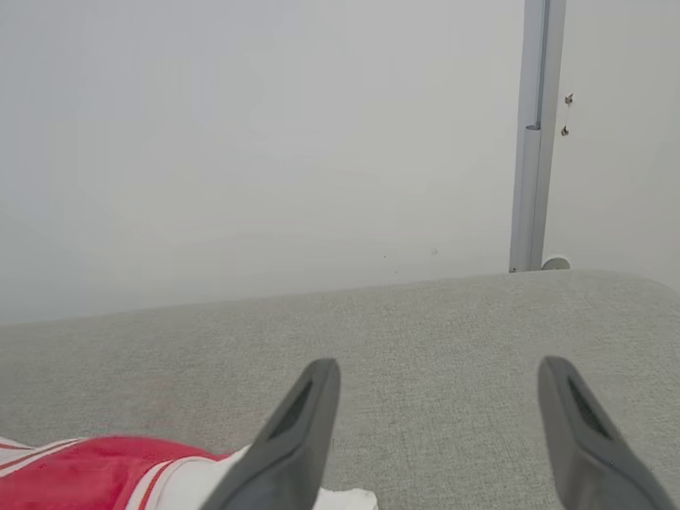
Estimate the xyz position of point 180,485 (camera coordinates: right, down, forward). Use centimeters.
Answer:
(-7.0, 10.2, 22.4)

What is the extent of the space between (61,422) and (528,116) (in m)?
0.528

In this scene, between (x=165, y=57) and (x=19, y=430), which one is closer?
(x=19, y=430)

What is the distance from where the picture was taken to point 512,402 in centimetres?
30.0

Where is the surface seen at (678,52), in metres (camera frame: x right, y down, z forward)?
(0.399, -0.244, 0.538)

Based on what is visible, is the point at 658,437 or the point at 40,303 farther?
the point at 40,303

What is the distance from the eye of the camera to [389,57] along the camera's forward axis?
0.512 meters

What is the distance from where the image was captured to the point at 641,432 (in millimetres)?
266

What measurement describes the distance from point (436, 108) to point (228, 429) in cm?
39.1

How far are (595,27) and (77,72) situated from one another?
53.3cm

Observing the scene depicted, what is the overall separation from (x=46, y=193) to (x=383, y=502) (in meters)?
0.495

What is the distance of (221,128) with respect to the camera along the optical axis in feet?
1.780

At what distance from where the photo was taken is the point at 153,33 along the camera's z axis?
0.497m

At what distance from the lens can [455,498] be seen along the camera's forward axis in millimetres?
246

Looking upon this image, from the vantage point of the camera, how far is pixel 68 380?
383 mm

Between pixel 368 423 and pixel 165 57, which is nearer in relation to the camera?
pixel 368 423

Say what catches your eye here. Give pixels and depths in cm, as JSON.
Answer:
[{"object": "vertical metal strip", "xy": [537, 98], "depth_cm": 55.0}, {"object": "white wall", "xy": [140, 109], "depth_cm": 53.0}]

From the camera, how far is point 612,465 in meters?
0.069
